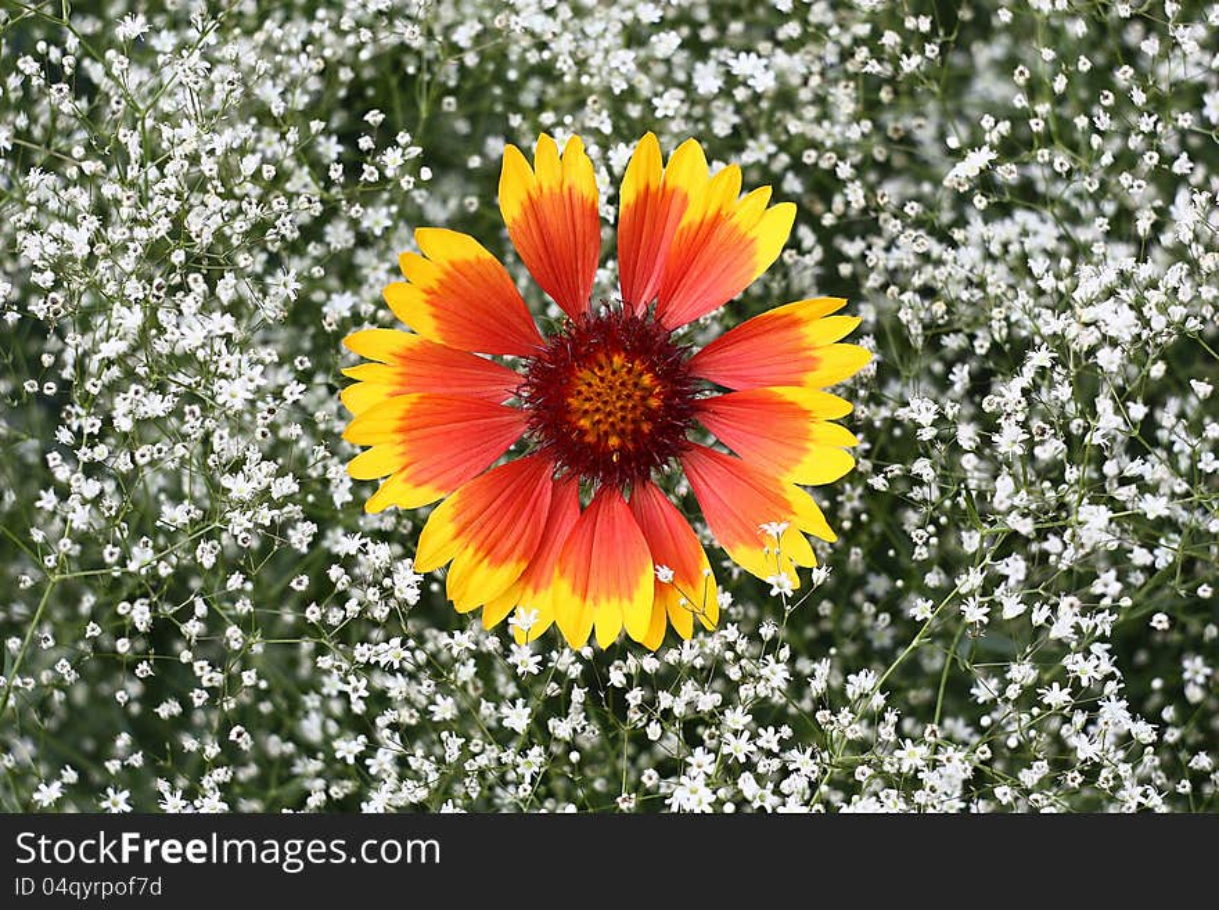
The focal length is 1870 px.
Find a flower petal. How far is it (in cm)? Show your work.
Position in the image: (554, 219)
Edge pixels: (538, 137), (574, 317)
Size in the image = √((574 - 538)² + (317 - 137)²) = 184 px
True size ≈ 2.8 cm
Depth = focal length × true size / size in the image = 1870 × 2.8 / 184 = 28.5 cm
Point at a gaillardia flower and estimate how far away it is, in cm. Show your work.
Position in the image: (604, 403)
Edge pixels: (417, 553), (791, 225)
Size in the image = √((791 - 417)² + (553 - 225)²) = 497 px
True size ≈ 7.6 cm
Depth = focal length × true size / size in the image = 1870 × 7.6 / 497 = 28.6 cm
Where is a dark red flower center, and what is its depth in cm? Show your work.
Position in the image: (610, 396)
Edge pixels: (563, 467), (660, 324)
Size in the image = √((660 - 563)² + (467 - 324)²) = 173 px
True size ≈ 2.7 cm
Depth = focal length × true size / size in the image = 1870 × 2.7 / 173 = 29.2 cm
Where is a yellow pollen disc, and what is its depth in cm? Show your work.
Position in the image: (612, 402)
Edge pixels: (604, 450), (621, 353)
Size in the image = √((621 - 604)² + (450 - 353)²) = 98 px
True size ≈ 1.5 cm
Depth = focal length × true size / size in the image = 1870 × 1.5 / 98 = 28.6 cm
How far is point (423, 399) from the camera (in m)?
0.279
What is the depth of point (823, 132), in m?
0.315
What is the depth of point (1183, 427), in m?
0.290
